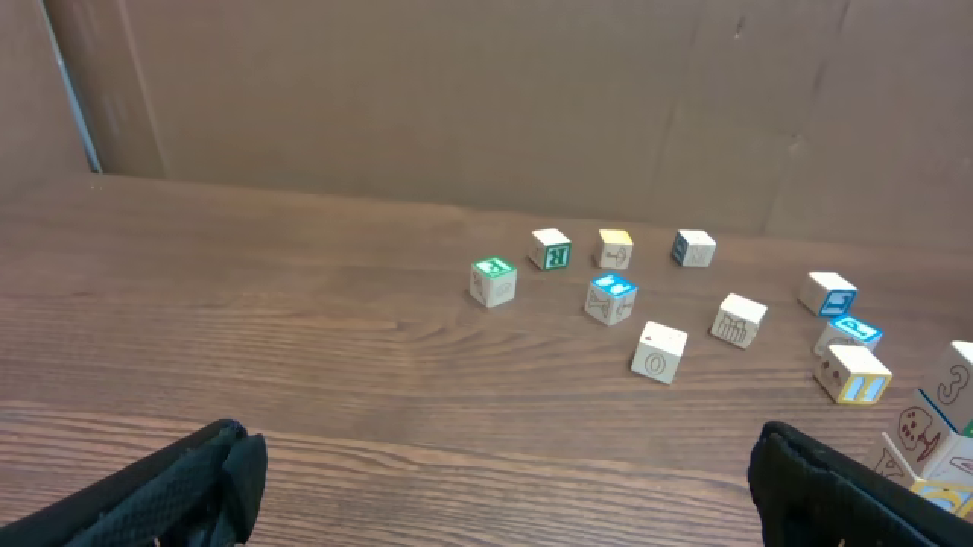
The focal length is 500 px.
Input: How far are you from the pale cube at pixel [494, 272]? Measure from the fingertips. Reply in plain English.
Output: From the end effector fingertips to the pale cube at pixel [494, 272] it is 33.1 cm.
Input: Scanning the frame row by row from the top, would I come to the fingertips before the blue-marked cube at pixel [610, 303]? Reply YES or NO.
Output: NO.
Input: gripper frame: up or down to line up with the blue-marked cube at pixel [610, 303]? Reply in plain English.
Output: For pointing at the blue-marked cube at pixel [610, 303], the required vertical shift in the gripper's own frame is down.
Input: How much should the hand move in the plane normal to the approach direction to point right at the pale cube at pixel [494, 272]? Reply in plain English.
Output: Aligning the claw with the pale cube at pixel [494, 272] in the gripper's own frame takes 0.5 cm right and 11.2 cm down.
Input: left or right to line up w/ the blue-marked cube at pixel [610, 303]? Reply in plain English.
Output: To center on the blue-marked cube at pixel [610, 303], the arm must translate right.
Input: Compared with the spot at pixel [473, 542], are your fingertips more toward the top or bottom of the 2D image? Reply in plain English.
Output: The fingertips are closer to the top edge than the spot at pixel [473, 542].
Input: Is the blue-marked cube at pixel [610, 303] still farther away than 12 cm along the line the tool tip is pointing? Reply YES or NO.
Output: YES
